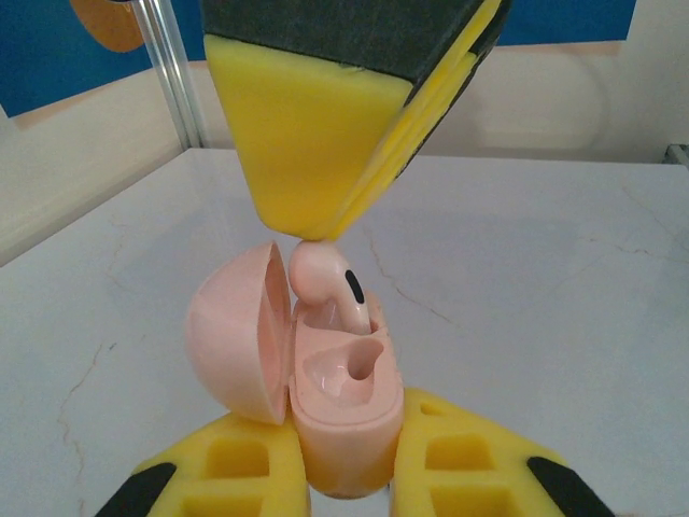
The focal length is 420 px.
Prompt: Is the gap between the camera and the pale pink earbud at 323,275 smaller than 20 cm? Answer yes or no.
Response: Yes

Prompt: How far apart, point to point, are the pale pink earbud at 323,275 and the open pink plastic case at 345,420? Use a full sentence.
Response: The straight-line distance between the pale pink earbud at 323,275 and the open pink plastic case at 345,420 is 3.1 cm.

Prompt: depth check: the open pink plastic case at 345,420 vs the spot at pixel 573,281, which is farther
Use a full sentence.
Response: Of the two, the open pink plastic case at 345,420 and the spot at pixel 573,281, the farther is the spot at pixel 573,281.

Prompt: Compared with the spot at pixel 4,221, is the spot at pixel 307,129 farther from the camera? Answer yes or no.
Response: No

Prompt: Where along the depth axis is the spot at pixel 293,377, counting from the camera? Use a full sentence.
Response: The distance from the camera to the spot at pixel 293,377 comes out to 7.7 cm.

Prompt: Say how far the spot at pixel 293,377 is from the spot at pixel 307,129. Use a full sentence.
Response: The spot at pixel 293,377 and the spot at pixel 307,129 sit about 4.4 cm from each other.

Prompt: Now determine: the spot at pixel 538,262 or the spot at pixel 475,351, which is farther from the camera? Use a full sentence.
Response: Ranking the spot at pixel 538,262 and the spot at pixel 475,351 by depth, the farther comes out as the spot at pixel 538,262.

